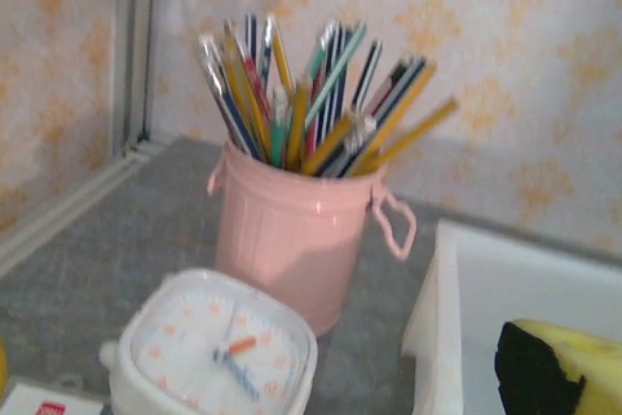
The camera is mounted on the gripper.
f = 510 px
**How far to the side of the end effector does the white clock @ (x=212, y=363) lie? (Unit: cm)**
left 1.5

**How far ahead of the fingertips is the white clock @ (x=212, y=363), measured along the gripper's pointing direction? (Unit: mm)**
110

